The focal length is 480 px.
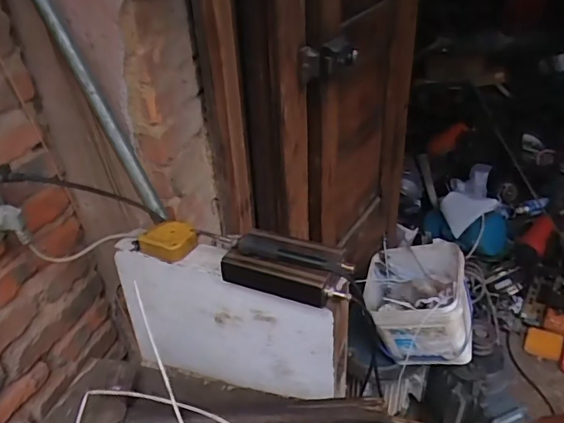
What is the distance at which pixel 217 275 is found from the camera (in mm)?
664

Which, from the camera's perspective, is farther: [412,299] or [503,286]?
[503,286]

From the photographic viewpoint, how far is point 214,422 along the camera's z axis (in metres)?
0.57

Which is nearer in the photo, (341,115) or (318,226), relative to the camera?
(341,115)

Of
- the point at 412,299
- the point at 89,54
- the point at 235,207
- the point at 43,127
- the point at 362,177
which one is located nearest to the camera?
the point at 89,54

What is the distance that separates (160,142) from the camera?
2.583ft

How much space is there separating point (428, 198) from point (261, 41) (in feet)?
3.44

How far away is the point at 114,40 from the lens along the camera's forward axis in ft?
2.28

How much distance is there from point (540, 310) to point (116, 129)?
1.50m

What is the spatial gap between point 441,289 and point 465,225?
2.046ft

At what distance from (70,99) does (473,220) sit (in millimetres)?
1337

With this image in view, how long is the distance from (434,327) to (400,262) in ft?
0.69

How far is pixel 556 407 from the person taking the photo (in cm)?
140.3

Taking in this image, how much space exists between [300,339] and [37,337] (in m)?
0.48

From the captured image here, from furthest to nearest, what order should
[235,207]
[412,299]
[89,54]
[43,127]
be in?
[412,299] → [235,207] → [43,127] → [89,54]

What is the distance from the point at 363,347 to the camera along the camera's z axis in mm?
1207

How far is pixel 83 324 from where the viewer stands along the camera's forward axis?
93.3 cm

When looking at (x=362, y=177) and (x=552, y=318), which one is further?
(x=552, y=318)

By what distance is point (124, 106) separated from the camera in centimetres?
75.0

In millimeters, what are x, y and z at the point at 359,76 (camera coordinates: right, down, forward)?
(166, -288, 1036)

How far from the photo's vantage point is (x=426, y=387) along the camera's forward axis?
1321 millimetres

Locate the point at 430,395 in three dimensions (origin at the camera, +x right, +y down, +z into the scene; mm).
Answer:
(403, 500, 1320)

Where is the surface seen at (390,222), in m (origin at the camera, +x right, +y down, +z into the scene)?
(0.361, 0.037, 1.616)
